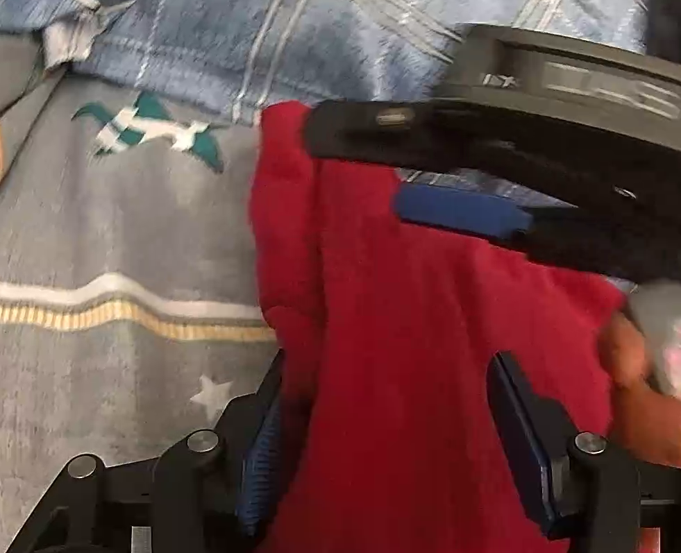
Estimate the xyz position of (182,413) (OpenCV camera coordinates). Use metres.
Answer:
(-0.055, 0.047, 0.135)

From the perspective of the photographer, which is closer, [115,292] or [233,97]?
[115,292]

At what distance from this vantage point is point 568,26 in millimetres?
235

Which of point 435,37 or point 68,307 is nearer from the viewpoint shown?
point 68,307

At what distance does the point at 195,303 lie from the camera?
0.534 feet

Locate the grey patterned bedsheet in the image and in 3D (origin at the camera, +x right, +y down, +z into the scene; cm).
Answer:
[52,236], at (-12.1, -1.5, 14.8)

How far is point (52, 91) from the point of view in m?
0.19

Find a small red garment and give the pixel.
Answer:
(400, 360)

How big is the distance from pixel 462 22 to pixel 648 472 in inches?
10.42

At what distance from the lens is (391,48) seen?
0.765 feet

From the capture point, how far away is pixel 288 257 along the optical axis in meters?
0.17

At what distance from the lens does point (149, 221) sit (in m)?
0.17

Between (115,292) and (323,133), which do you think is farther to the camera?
(115,292)

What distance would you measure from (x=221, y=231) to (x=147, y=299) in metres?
0.06

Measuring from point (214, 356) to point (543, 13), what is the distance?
0.955 ft

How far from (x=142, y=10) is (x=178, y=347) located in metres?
0.21

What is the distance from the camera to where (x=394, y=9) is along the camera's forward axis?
0.22 metres

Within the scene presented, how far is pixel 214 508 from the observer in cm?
6.6

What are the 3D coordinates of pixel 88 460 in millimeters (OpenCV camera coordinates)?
(-55, 39, 74)
